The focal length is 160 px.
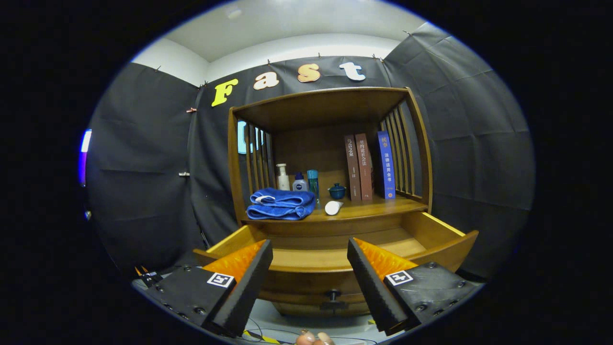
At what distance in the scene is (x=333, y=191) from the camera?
59.8 cm

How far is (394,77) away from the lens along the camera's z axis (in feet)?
3.016

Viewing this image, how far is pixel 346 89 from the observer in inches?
13.37

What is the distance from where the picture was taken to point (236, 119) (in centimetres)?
41.3

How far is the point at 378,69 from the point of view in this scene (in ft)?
3.240

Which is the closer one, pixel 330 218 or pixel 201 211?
pixel 330 218

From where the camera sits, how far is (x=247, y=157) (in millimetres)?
490

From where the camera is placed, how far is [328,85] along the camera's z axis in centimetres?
102.6

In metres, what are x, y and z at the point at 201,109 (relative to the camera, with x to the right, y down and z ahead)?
(-1.072, -0.780, 1.118)

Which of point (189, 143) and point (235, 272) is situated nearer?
point (235, 272)

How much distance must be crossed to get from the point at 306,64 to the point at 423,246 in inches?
65.03

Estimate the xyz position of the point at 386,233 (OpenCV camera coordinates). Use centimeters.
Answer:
(24.3, 19.9, 43.3)

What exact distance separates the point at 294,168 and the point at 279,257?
0.469 meters

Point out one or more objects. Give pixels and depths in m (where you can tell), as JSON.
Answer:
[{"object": "countertop", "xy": [378, 207], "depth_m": 0.422}, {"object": "pulled-out drawer", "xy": [445, 247]}]

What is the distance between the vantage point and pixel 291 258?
1.208 ft

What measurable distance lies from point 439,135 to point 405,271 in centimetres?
101.0

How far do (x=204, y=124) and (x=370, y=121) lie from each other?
4.402ft

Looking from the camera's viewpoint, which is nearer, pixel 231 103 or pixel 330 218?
pixel 330 218
